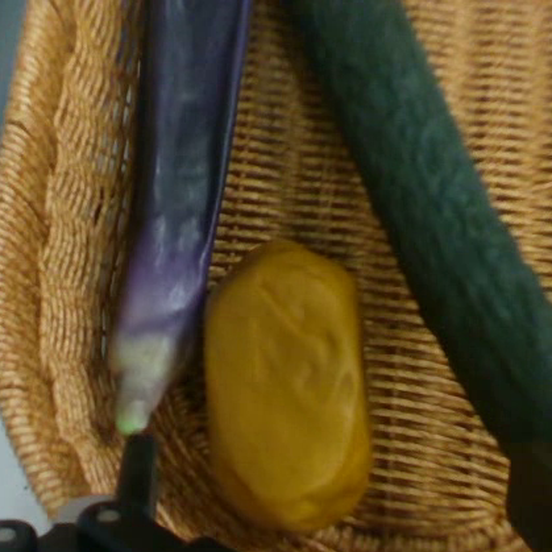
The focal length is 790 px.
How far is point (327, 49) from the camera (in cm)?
27.8
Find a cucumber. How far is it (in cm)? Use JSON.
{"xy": [445, 224], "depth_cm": 24.0}
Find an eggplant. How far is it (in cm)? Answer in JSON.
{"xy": [175, 198], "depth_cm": 27.8}
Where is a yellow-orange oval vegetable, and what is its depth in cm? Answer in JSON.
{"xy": [287, 397], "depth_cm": 24.4}
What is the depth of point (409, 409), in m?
0.282
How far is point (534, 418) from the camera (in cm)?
21.2
